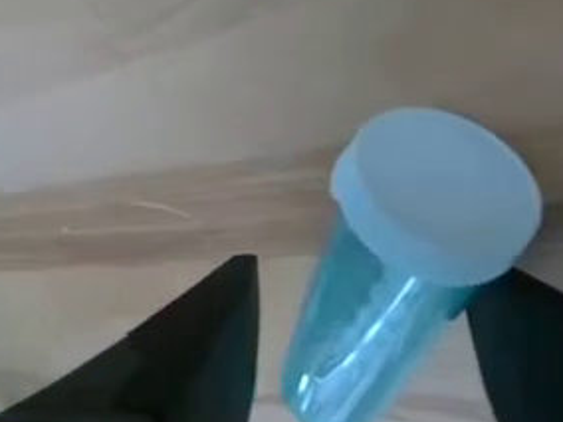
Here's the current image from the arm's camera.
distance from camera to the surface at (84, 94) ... 128 millimetres
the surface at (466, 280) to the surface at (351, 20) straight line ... 39 millimetres
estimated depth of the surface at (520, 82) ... 82 millimetres
